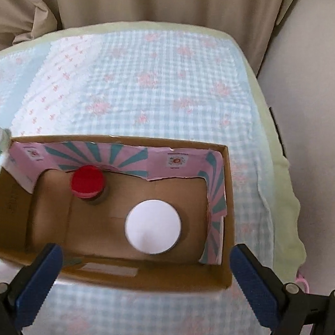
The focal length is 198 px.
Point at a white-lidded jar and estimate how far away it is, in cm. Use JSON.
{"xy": [153, 226], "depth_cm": 24.0}
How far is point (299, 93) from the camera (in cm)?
40.3
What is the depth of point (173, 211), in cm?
24.2
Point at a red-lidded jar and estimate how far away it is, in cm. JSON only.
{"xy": [87, 180], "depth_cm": 27.3}
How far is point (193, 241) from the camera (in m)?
0.27
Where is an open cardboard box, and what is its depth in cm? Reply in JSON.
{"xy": [112, 271], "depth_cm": 20.5}
